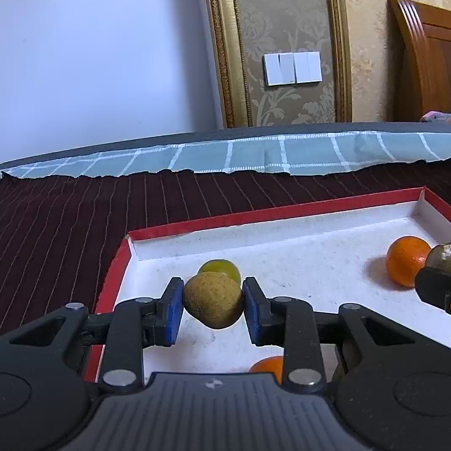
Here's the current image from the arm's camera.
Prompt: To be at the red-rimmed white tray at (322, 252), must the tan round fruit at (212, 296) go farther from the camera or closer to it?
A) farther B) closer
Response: A

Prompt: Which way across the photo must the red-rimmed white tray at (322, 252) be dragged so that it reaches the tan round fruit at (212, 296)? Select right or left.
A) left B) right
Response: A

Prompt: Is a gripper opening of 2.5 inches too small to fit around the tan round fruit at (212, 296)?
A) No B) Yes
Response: A

